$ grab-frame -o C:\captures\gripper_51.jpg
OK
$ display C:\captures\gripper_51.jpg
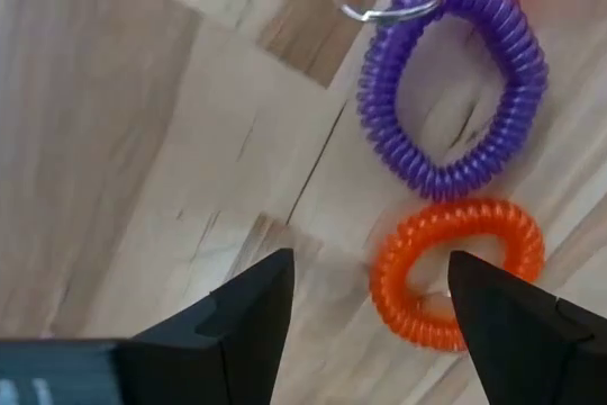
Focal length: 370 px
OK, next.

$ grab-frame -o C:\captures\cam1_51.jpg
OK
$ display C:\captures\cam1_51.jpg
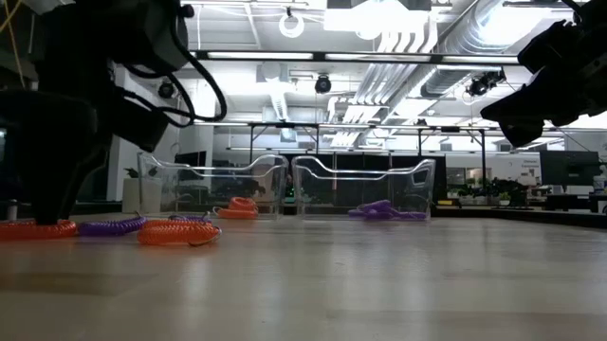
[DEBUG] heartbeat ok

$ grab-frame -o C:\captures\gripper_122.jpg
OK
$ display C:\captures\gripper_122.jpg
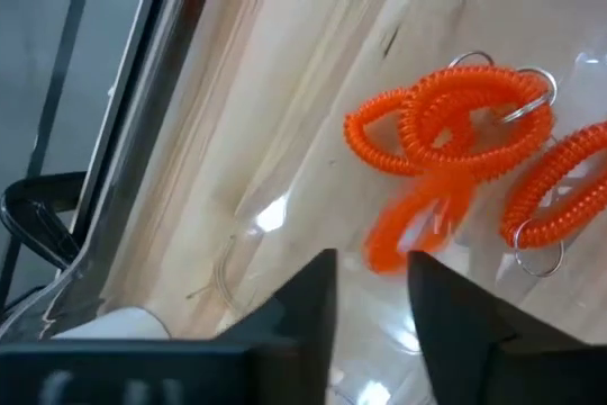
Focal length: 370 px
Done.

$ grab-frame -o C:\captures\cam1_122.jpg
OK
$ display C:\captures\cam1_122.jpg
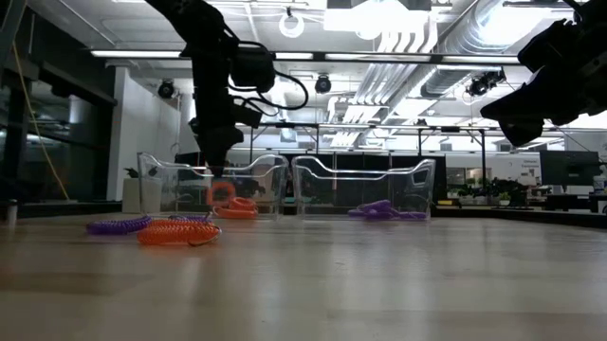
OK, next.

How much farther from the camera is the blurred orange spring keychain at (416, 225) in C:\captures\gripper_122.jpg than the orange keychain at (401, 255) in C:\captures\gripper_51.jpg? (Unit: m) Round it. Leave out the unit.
0.06
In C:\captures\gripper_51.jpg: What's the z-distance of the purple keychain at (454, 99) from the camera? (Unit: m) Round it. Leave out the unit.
0.09
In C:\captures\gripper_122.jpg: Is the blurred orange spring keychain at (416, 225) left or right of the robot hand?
right
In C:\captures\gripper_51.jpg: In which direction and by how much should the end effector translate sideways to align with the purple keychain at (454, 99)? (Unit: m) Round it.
0.02 to the right
